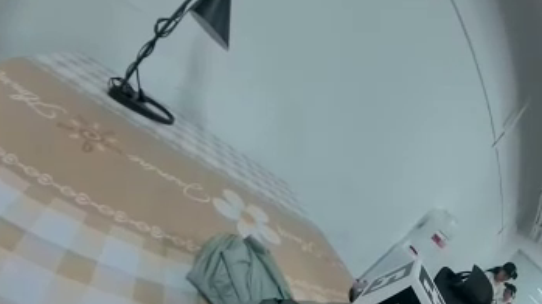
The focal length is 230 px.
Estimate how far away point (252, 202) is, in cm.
59.7
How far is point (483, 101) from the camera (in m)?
1.24
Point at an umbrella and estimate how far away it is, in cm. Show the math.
Position in the image: (236, 269)
Edge pixels: (190, 283), (274, 262)
Size in the image = √((274 - 190)² + (283 - 262)²) = 87 px
Real size ≈ 10.4 cm
Distance = focal length × real size / size in the image = 230 × 10.4 / 87 = 27.5 cm
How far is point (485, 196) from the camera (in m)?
1.78
